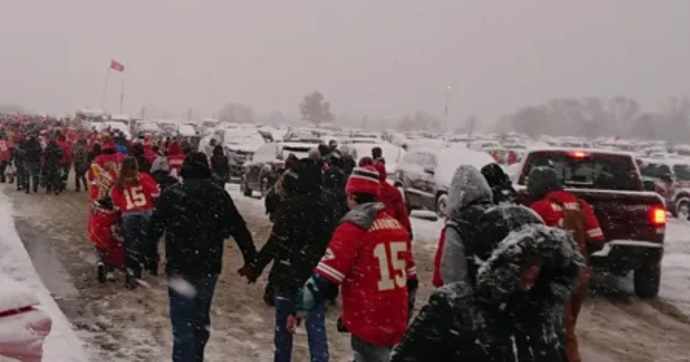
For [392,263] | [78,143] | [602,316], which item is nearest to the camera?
[392,263]

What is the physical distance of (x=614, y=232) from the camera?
12183 millimetres

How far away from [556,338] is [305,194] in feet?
16.1

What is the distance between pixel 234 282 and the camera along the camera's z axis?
12.7 m

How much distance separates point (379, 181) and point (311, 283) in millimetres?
843

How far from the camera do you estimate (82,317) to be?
32.9 ft

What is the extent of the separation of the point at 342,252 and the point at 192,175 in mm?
2255

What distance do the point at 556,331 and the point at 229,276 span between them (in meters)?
10.6

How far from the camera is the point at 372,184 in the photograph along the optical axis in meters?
5.92

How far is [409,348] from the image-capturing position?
9.23 ft

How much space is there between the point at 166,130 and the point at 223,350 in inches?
2149

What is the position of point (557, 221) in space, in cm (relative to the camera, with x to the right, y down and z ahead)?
(173, 33, 754)

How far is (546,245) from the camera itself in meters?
2.72

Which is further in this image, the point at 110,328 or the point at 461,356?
the point at 110,328

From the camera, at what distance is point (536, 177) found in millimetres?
7707

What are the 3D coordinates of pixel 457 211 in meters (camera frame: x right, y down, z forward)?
(0.61, 0.16, 5.08)

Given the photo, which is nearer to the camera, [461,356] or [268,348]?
[461,356]

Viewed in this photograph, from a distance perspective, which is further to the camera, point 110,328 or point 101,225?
point 101,225

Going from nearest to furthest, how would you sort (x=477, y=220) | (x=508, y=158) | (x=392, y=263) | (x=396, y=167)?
(x=477, y=220) → (x=392, y=263) → (x=396, y=167) → (x=508, y=158)

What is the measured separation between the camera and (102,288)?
11.9 meters

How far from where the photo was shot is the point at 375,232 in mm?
5822

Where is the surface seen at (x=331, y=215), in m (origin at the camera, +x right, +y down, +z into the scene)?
(-0.10, 0.29, 7.71)

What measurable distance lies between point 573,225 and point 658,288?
19.5ft
